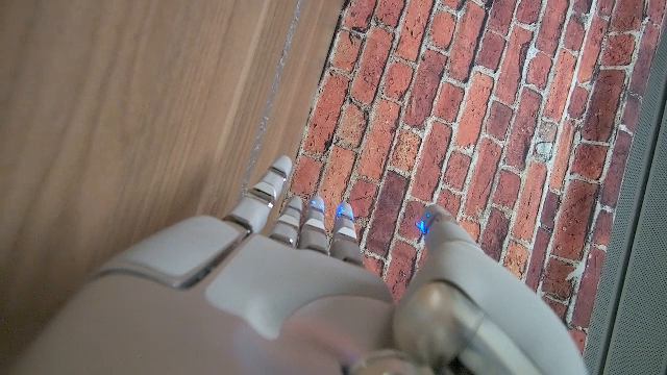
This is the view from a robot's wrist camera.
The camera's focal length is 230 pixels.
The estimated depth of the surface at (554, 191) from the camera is 58.6 cm.
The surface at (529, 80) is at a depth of 58.1 cm.
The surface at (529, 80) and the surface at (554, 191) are 26.5 cm apart.
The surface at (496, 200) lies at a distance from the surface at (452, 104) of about 23.9 cm.
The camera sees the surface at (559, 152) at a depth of 58.8 cm.
